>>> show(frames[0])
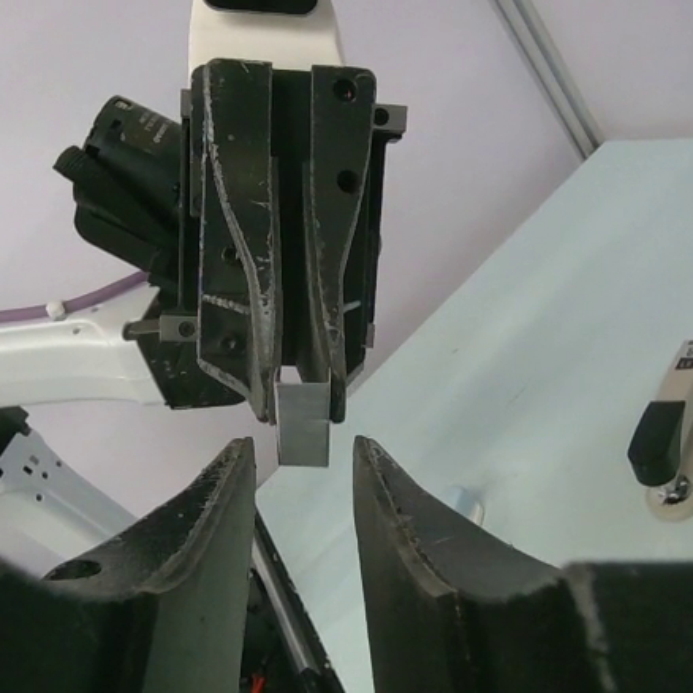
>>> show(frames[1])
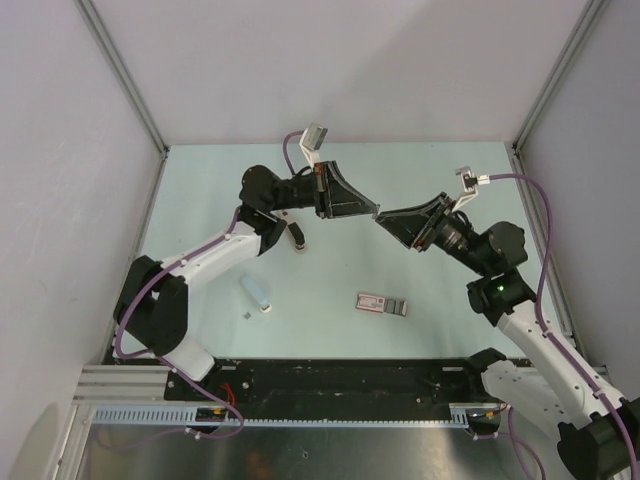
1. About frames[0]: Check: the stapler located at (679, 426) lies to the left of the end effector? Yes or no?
no
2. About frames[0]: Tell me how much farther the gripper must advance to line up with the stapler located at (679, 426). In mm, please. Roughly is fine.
170
